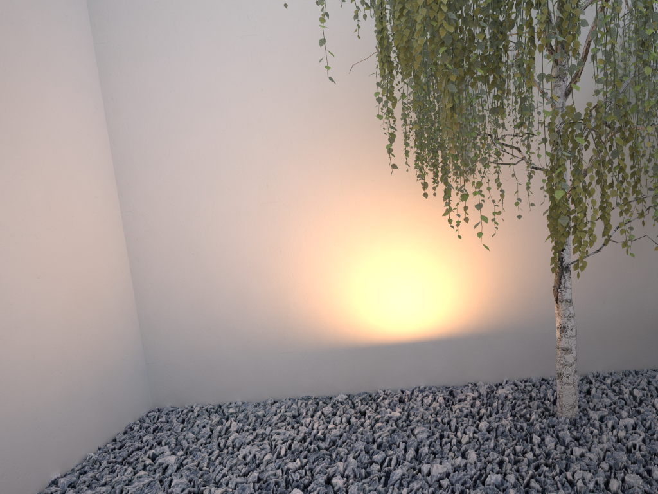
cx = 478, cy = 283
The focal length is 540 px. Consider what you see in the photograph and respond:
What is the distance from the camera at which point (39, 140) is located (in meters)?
2.43

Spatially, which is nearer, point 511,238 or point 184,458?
point 184,458

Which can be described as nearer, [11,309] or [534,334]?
[11,309]

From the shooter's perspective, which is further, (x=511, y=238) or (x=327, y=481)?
(x=511, y=238)

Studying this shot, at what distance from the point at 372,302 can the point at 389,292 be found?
11cm

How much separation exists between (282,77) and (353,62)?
391 mm

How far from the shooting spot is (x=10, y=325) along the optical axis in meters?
2.22

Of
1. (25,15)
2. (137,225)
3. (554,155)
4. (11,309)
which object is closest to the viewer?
(554,155)

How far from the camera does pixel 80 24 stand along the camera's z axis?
2.75 m

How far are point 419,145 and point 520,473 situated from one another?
1.60m

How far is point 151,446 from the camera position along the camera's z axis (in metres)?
2.71

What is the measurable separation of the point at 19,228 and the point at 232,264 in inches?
37.8

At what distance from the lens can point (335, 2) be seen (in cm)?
286

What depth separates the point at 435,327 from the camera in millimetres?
3196

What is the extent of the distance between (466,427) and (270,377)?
129 centimetres

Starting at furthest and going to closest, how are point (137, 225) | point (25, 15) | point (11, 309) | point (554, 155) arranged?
point (137, 225) → point (25, 15) → point (11, 309) → point (554, 155)

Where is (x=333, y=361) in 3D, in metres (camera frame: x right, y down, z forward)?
(-0.87, 0.46, 3.20)

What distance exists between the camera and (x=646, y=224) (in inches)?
124

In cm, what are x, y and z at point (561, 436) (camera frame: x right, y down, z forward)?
(38, 71, 250)

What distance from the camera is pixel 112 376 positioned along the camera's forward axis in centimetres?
284

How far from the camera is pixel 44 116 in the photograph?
2.47m

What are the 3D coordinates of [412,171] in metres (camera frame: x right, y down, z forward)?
(-0.40, -0.63, 3.03)

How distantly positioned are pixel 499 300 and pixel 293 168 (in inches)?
54.7
